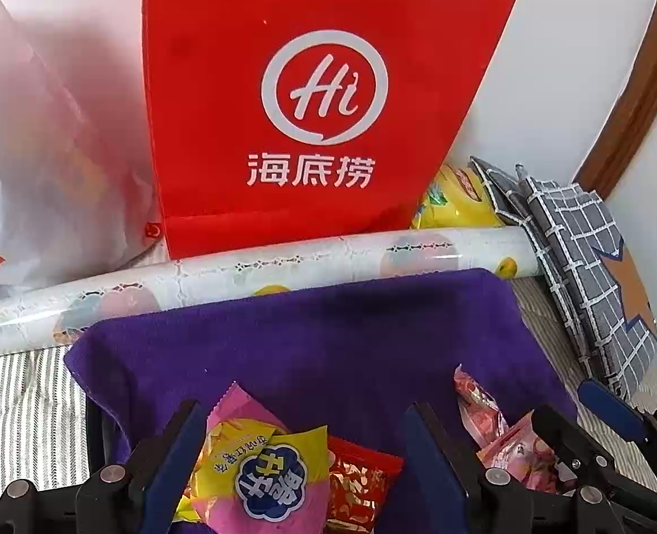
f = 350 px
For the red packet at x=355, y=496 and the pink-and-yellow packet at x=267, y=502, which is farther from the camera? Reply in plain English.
I'd go with the red packet.

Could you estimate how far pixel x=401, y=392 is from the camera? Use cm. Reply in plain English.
Roughly 23.5 cm from the viewpoint.

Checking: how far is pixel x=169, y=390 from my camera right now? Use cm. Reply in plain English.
That's 19.9 cm.

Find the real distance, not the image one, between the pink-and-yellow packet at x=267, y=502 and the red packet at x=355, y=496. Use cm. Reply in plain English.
My estimate is 6.2 cm.

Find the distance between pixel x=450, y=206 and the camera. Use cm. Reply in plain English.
I'd say 35.3 cm.

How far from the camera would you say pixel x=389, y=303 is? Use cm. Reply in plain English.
I'd say 27.1 cm.

